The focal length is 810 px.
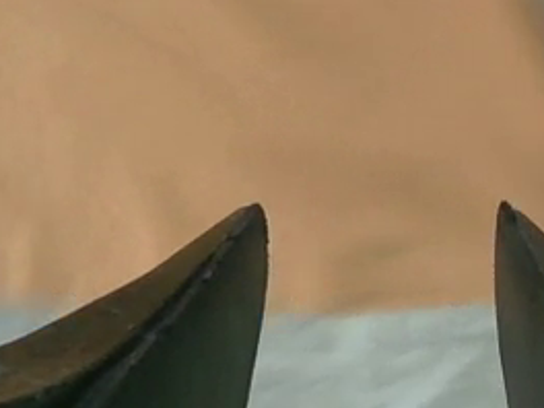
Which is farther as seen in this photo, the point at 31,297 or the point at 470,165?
the point at 31,297

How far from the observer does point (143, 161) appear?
30.9cm

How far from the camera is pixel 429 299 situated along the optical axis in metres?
0.251

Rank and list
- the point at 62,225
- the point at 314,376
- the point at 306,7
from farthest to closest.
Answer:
1. the point at 62,225
2. the point at 314,376
3. the point at 306,7

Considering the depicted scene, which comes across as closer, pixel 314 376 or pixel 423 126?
pixel 423 126

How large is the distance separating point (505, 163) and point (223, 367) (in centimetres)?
12.7

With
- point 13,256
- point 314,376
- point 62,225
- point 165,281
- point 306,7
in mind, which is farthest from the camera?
point 13,256

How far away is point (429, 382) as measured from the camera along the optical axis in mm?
262

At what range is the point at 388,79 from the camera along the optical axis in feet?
0.764

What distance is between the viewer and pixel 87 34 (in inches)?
11.98

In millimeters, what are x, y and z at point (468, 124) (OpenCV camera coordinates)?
(55, -22, 222)

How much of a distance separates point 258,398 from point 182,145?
0.327ft

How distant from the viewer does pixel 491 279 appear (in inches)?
9.24

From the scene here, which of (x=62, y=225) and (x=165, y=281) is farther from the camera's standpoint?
(x=62, y=225)

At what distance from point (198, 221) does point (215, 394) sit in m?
0.191

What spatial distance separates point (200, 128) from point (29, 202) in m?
0.110

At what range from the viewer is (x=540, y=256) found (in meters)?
0.111

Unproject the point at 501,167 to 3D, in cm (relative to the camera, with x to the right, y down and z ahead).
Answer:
(6.4, -1.0, 22.0)

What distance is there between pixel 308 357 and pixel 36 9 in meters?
0.165

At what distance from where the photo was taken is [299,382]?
299 millimetres

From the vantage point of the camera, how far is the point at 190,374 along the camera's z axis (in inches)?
3.99

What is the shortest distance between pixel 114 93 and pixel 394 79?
11.9 cm

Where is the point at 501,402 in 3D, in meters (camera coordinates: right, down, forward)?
(0.071, 0.061, 0.247)
